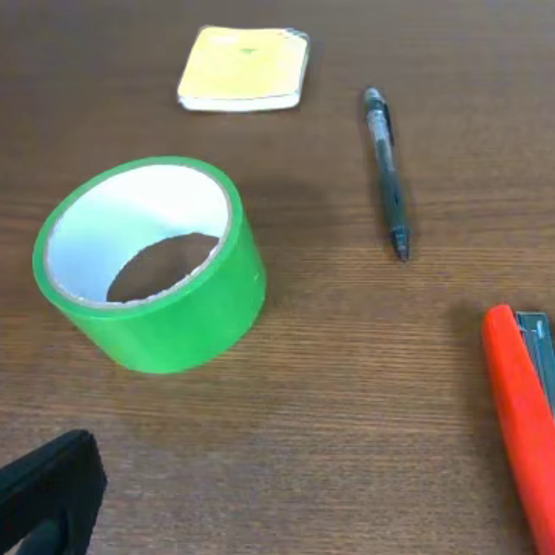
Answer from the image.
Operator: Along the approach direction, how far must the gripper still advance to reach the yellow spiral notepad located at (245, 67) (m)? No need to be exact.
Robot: Approx. 0.30 metres
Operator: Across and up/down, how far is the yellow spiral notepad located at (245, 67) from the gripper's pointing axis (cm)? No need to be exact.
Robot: 7 centimetres to the left; 5 centimetres up
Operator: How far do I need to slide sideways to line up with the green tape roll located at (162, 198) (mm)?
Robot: 92 millimetres to the left
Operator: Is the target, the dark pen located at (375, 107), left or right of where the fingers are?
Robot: Right
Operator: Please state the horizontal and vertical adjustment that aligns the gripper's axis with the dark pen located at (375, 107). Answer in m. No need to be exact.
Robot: 0.02 metres to the right; 0.03 metres up
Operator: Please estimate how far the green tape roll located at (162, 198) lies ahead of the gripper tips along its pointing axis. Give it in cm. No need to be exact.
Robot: Approx. 17 centimetres
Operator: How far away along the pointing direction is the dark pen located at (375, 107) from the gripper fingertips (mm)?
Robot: Approx. 261 millimetres
